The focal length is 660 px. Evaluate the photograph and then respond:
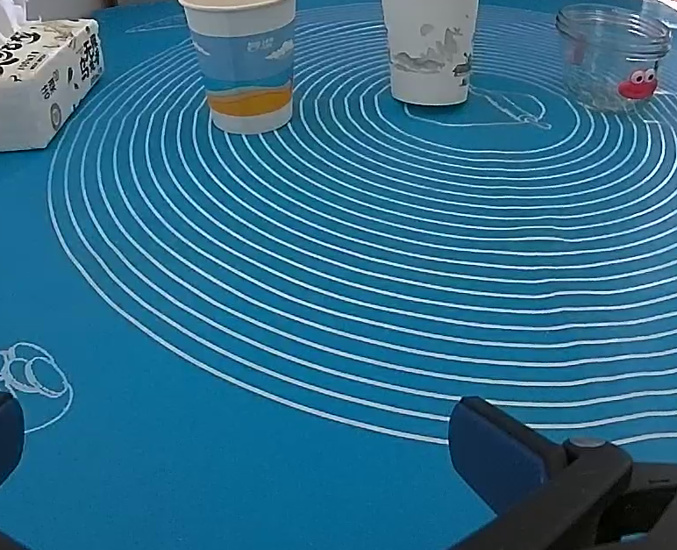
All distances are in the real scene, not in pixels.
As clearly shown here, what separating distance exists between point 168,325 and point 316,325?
0.188 feet

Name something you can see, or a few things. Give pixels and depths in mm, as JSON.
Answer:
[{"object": "tissue box", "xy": [17, 85], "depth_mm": 346}, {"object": "blue mat", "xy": [329, 287], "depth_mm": 268}]

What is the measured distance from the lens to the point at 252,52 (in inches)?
13.54

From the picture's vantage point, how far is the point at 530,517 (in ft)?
0.255

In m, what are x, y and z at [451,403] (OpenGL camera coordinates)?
(0.039, -0.044, -0.219)

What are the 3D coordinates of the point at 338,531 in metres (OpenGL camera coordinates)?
(0.001, -0.074, -0.180)

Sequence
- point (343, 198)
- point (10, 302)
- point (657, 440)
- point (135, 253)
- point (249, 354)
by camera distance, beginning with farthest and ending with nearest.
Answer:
1. point (343, 198)
2. point (135, 253)
3. point (10, 302)
4. point (249, 354)
5. point (657, 440)

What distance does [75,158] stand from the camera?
0.363m

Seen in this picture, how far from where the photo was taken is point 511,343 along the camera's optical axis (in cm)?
24.2

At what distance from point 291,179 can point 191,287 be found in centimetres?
9.8

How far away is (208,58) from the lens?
351 mm

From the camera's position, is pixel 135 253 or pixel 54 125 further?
pixel 54 125

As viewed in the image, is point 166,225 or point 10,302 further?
point 166,225

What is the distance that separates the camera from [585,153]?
0.363m

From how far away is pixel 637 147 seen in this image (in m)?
0.371

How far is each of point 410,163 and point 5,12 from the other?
288mm

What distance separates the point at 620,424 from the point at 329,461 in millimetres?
101

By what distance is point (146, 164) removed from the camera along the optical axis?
35.7 centimetres
